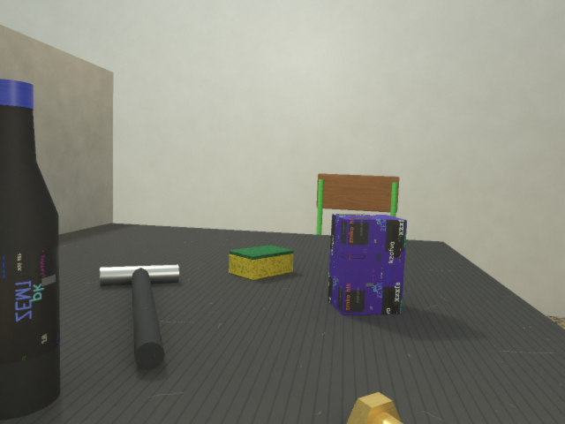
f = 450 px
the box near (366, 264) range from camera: 0.56 metres
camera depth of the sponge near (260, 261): 0.72 metres
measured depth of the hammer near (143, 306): 0.48 metres
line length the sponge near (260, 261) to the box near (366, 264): 0.22 metres
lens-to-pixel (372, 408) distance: 0.28 metres
